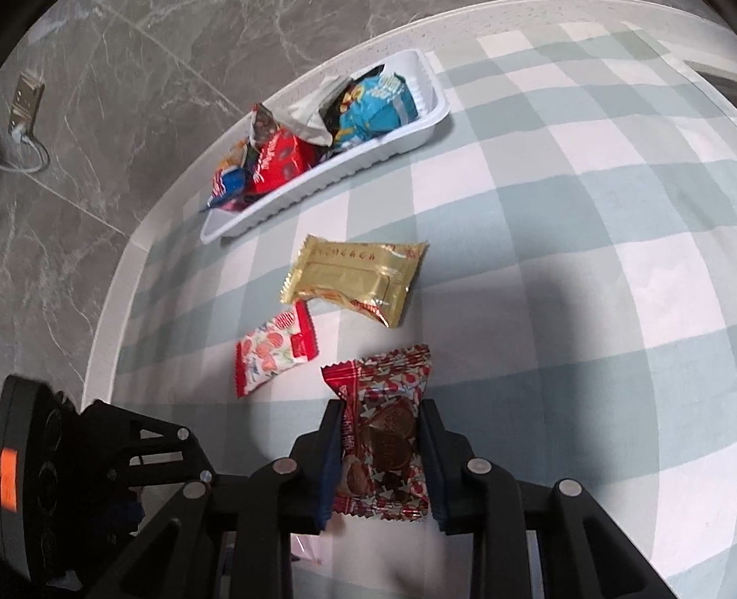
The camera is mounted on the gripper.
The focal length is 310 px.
(1) Quick one: depth of the red-and-white strawberry packet at (274, 354) (centimeters)? Round it.
Solution: 18 centimetres
(2) Identify the one closer to the camera: the red cookie packet at (384, 435) or the gold packet at (354, 279).
Solution: the red cookie packet
(3) what depth is the spot at (266, 374) at
In centimeters, please. Round it.
Solution: 18 centimetres
(4) Compute the depth of the white tray at (329, 179) in camera coordinates. In centimeters, please. Round it.
Solution: 24 centimetres
(5) Distance from camera to the spot at (299, 554): does it exceed 5.2 centimetres? Return a boolean.
Solution: true
(6) Which one is closer to the lens, the spot at (208, 173) or the spot at (535, 186), in this image?
Solution: the spot at (535, 186)
